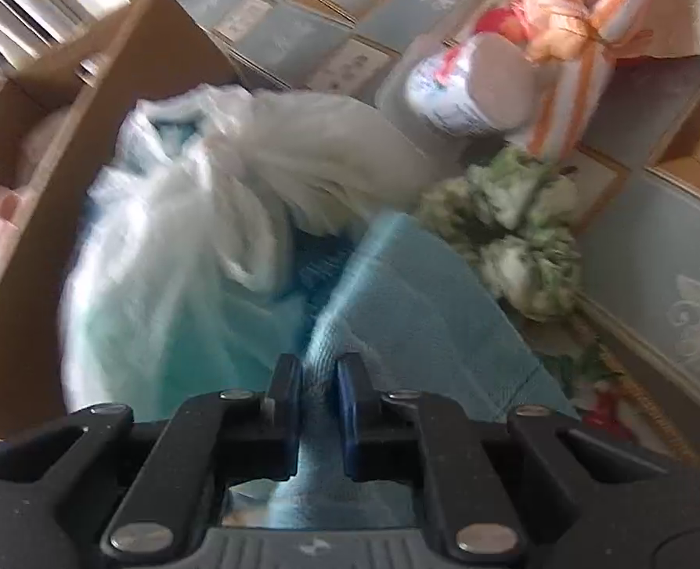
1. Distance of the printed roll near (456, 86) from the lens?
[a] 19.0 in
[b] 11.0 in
b
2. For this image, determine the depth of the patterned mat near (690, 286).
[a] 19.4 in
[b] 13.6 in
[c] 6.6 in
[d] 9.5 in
d
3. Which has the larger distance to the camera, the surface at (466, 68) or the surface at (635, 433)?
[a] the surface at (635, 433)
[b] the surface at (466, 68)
b
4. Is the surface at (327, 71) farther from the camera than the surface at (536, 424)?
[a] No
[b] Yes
b
